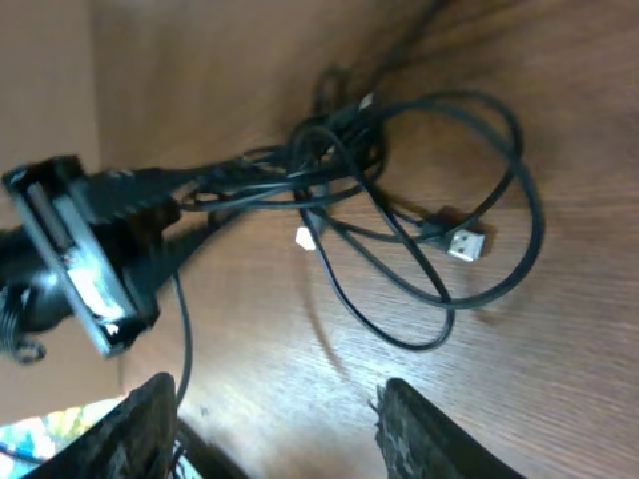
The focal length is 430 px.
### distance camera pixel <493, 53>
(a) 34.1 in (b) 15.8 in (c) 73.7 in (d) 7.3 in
d

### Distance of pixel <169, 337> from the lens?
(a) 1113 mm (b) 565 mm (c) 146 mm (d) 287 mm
b

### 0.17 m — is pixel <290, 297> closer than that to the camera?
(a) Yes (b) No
b

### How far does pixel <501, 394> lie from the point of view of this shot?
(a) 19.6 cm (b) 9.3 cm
a

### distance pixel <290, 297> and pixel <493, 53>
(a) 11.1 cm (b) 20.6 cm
b

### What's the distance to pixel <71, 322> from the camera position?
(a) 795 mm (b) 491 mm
a

